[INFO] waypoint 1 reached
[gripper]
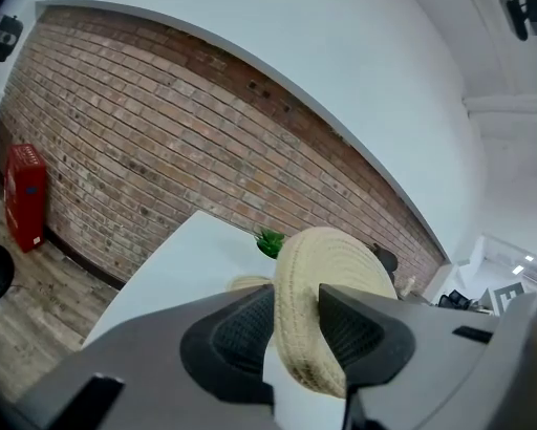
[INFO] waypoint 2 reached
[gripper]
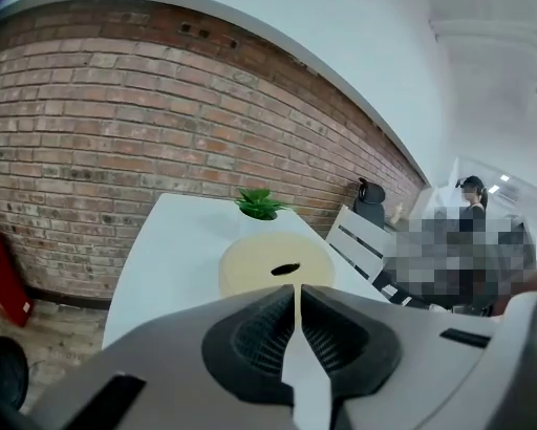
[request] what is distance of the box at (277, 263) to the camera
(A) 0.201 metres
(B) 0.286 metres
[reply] B
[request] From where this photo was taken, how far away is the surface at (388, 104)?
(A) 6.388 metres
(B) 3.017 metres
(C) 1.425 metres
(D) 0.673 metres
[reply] D
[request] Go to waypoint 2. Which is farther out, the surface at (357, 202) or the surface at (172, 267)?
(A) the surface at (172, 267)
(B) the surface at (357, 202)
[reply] B
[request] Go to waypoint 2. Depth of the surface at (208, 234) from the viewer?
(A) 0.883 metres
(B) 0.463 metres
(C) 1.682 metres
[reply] B
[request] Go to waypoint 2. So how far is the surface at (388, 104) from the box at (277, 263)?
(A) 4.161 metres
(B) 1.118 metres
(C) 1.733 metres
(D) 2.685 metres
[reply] B
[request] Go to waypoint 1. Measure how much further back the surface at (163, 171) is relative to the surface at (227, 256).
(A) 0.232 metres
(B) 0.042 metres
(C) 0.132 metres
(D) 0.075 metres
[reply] C
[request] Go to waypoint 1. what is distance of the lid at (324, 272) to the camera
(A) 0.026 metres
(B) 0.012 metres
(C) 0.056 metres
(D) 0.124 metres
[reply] D
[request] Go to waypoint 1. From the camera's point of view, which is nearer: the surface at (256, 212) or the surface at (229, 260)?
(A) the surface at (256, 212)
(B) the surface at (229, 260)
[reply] B
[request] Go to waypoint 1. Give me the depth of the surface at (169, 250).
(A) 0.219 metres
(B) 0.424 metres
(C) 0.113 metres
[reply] B
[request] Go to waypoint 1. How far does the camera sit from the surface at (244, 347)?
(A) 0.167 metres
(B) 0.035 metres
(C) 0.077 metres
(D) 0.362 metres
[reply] C
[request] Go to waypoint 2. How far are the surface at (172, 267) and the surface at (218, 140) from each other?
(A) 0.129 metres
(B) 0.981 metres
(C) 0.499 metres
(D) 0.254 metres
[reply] C
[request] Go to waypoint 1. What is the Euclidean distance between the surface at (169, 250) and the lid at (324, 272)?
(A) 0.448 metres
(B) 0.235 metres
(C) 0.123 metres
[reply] A
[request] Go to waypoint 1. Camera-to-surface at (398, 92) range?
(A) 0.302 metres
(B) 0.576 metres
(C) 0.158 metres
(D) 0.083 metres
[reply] B
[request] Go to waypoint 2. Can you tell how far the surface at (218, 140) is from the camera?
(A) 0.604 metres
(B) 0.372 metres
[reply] A
